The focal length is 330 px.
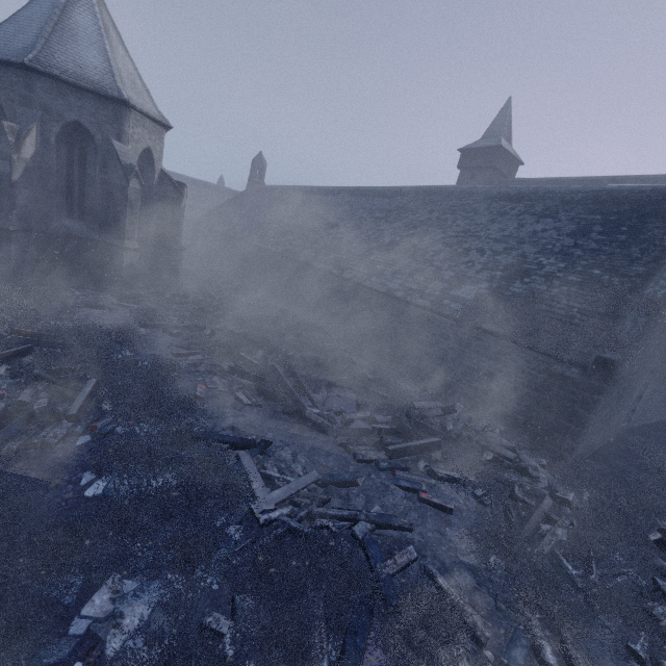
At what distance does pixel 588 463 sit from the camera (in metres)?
8.96

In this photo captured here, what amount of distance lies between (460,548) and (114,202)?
16.0 meters

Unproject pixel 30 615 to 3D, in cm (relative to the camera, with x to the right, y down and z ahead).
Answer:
(-297, 278, 327)

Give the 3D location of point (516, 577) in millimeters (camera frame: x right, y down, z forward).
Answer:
(2831, 3761, 5133)

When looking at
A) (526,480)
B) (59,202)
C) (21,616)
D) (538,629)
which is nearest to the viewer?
(21,616)

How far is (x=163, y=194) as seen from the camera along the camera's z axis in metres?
15.9

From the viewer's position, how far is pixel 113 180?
13242mm

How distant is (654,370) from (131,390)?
17.4 meters

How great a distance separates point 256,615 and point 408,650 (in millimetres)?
1759

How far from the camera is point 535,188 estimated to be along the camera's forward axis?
1580cm

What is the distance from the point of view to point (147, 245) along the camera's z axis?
52.1ft

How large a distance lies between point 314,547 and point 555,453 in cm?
765

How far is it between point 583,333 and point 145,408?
35.9 ft

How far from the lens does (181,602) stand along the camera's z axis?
3729 millimetres

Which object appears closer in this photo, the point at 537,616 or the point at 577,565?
the point at 537,616

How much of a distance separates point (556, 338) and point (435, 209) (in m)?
11.6

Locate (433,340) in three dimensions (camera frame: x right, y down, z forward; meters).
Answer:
(3.79, 0.29, 12.57)

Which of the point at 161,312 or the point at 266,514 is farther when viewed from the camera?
the point at 161,312

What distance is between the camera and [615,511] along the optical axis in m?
6.85

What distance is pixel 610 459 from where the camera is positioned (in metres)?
10.3

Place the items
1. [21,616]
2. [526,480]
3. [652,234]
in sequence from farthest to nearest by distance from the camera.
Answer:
1. [652,234]
2. [526,480]
3. [21,616]

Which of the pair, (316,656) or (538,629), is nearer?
(316,656)

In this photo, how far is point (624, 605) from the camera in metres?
4.87
